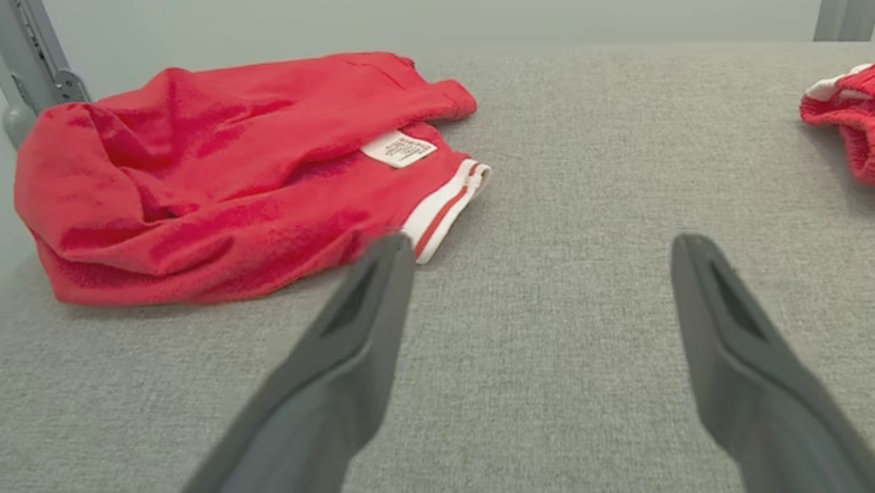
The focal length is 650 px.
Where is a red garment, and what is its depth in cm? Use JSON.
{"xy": [207, 191], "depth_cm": 30.4}
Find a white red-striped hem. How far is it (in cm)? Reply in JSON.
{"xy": [430, 221], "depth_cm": 27.5}
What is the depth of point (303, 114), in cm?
34.4
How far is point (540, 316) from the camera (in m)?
0.256
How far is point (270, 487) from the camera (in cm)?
6.5
